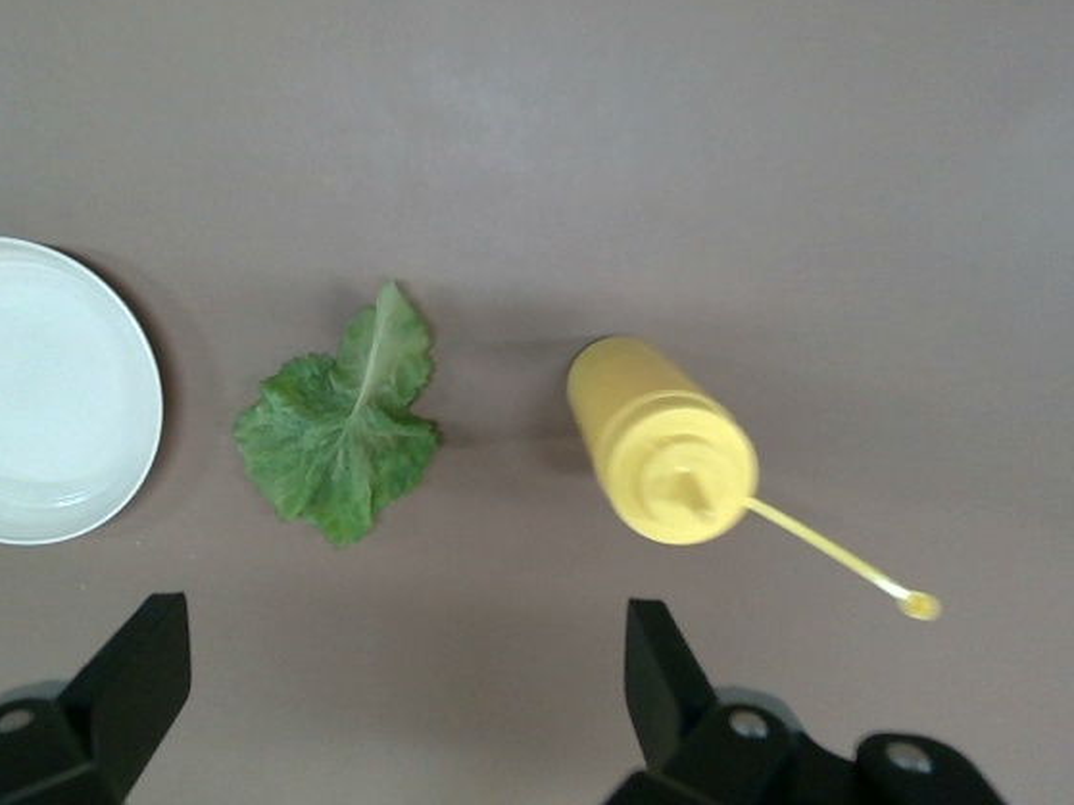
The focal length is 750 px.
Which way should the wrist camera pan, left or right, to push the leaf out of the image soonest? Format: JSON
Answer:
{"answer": "right"}
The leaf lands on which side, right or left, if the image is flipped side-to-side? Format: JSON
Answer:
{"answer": "right"}
